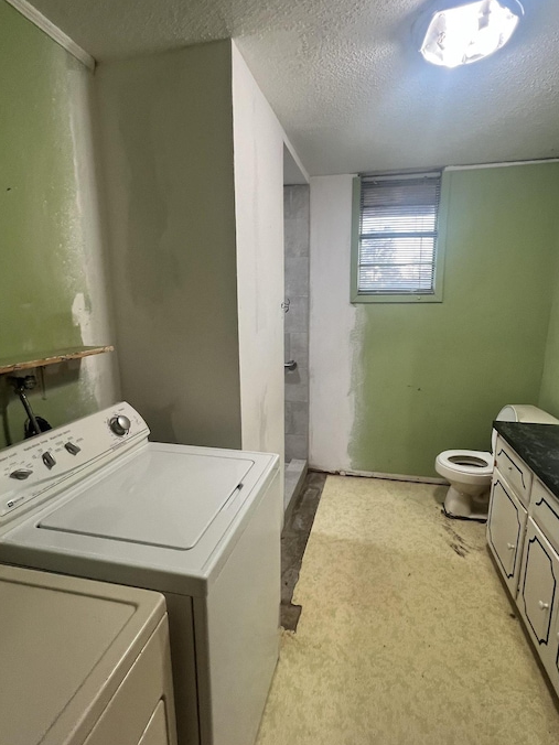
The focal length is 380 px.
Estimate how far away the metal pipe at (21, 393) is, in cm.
121.8
